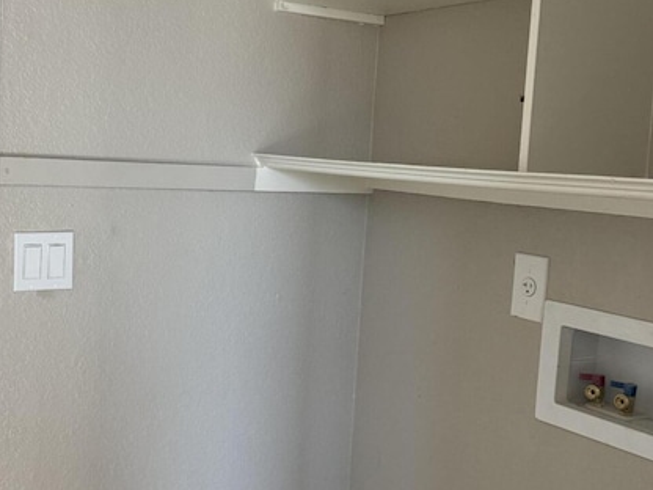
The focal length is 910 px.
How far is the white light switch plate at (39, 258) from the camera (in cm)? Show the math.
Edge pixels: (12, 262), (73, 262)
Real span ~ 12.1 cm
Span in the image = 73 - 12 = 61 px
Depth = focal length * real span / span in the image = 910 * 12.1 / 61 = 180.5 cm
